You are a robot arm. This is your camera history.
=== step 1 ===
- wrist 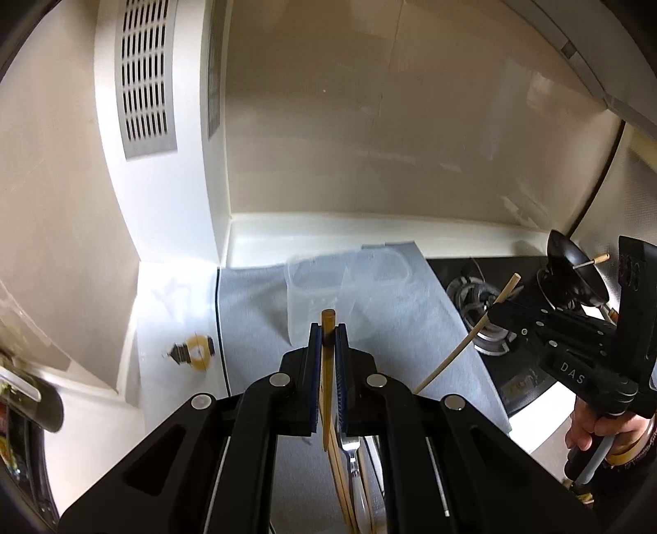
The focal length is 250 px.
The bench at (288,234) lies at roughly 541 millimeters from the camera.
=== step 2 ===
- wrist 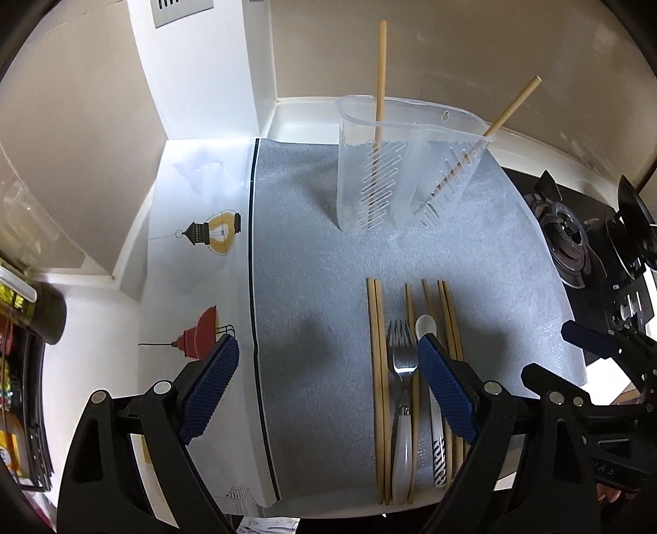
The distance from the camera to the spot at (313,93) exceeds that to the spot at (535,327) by 150 millimeters.
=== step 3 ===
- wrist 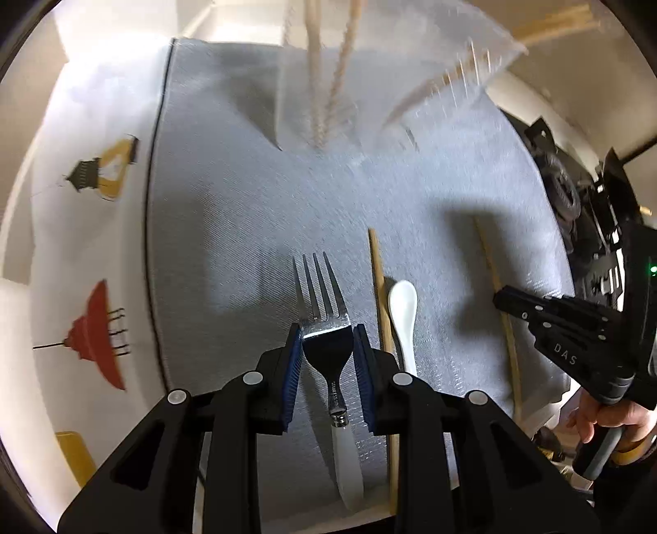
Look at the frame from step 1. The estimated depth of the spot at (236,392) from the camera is 310 millimeters.
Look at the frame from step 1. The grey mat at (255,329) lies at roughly 388 millimeters from the camera.
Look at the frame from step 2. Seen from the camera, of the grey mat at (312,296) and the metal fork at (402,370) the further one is the grey mat.
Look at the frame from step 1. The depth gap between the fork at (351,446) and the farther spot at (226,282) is 121 millimeters.
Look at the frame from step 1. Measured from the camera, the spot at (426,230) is 600 millimeters away.
